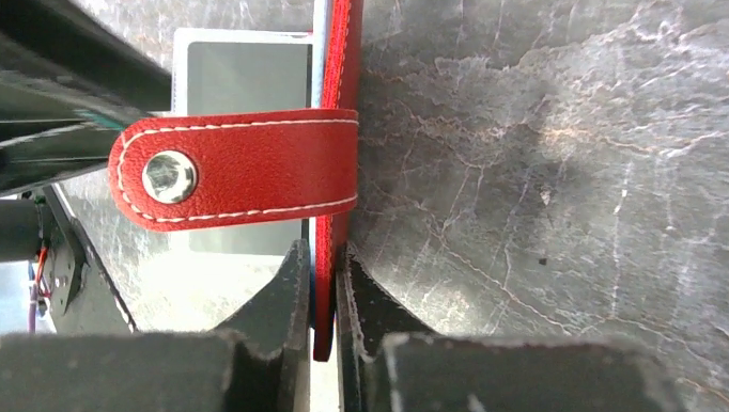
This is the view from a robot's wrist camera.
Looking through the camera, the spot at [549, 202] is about 14 cm away.
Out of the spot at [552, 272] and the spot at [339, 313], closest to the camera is the spot at [339, 313].
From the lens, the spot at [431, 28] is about 17 cm away.
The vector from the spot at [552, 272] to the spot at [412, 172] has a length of 6 cm.
